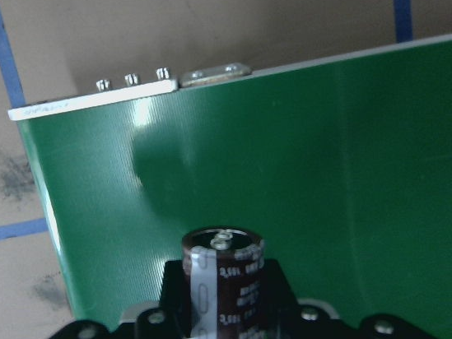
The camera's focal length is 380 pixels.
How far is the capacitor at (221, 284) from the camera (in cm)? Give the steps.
True span ≈ 2.5 cm
Opposite edges: (187, 284), (260, 284)
Apparent span = 260 - 187 = 73 px
Depth = focal length * true span / apparent span = 380 * 2.5 / 73 = 13.0 cm
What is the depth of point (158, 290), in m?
0.198
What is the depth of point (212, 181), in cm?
18.4
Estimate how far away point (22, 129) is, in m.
0.180
